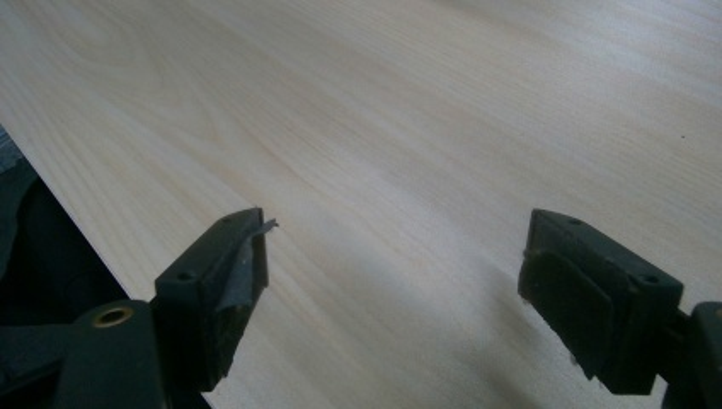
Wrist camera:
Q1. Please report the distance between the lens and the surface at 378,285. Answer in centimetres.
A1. Maybe 12.0 cm.

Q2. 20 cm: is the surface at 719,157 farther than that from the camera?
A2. No.

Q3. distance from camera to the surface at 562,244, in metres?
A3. Roughly 0.081 m from the viewpoint.

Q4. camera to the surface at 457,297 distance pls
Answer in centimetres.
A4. 11.5 cm, roughly.

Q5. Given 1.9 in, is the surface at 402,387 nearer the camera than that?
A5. No.

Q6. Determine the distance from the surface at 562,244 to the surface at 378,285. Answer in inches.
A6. About 2.3 in apart.

